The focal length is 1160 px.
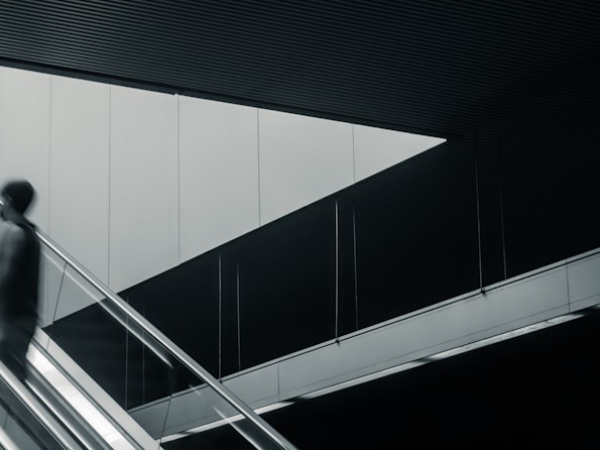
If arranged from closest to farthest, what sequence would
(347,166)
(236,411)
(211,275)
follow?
(236,411), (347,166), (211,275)

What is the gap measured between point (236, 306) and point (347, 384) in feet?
14.4

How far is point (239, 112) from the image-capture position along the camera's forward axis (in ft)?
43.7

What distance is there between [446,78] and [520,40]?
35.6 inches

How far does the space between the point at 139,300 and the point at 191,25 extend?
28.5ft

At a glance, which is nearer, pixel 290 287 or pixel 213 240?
pixel 213 240

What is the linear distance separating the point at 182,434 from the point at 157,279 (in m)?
7.73

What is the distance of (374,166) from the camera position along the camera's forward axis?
11.5m

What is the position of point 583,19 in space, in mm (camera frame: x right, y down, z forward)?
(1941, -1406, 8006)

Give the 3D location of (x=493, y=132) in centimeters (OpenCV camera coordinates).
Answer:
(174, -83, 1051)

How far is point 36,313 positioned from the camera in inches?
366

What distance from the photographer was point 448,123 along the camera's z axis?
10.4m

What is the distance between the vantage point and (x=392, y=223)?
44.8 feet

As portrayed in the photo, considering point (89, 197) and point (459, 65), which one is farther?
point (89, 197)

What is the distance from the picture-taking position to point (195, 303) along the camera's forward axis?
1672 centimetres

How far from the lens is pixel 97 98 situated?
52.0 feet

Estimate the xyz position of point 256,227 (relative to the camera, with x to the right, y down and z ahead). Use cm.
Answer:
(-48, 3, 1288)

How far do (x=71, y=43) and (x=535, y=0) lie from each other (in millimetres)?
3273

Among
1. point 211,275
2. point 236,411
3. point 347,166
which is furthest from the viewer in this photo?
point 211,275

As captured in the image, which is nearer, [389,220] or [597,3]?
[597,3]

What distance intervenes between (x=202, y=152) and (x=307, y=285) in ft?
9.95

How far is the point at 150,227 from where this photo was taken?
585 inches

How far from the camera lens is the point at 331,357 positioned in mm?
12118
